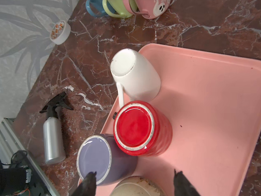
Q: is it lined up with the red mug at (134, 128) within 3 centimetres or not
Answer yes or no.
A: No
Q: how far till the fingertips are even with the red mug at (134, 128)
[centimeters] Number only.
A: 11.7
